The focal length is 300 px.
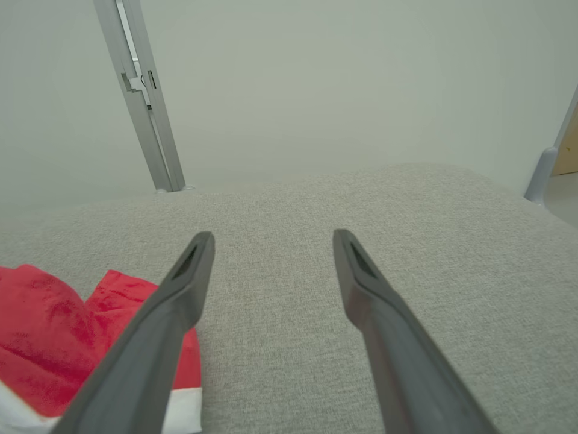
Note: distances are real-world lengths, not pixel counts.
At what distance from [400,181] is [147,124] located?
526mm

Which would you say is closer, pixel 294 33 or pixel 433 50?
pixel 294 33

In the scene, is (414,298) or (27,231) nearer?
(414,298)

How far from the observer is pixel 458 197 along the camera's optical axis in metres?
0.356

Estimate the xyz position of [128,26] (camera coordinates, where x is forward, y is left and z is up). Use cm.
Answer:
(52.5, 30.1, 35.8)

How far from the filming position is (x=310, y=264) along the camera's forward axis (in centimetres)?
26.2

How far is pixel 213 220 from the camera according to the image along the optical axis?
328 mm

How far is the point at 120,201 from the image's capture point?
40.3 cm

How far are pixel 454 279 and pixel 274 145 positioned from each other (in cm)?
51.7

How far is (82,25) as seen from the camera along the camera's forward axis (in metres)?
0.506

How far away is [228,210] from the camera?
350 millimetres

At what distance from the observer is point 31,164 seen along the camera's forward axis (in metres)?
0.617

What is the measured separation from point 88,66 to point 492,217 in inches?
27.73

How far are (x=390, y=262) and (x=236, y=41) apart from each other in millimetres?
520

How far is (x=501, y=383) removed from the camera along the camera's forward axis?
0.579 feet

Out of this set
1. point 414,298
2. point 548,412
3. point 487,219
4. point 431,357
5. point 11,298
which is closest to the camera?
point 431,357

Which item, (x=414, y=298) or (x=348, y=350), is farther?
(x=414, y=298)

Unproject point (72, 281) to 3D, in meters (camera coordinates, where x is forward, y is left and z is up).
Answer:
(0.250, 0.195, -0.058)

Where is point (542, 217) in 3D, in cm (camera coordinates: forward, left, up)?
(31.4, -25.4, 0.0)

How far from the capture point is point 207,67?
0.581 m

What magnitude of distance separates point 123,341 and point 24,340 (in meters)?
0.119

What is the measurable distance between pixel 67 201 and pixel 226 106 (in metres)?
0.454

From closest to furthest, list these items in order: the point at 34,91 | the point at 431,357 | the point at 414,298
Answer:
1. the point at 431,357
2. the point at 414,298
3. the point at 34,91
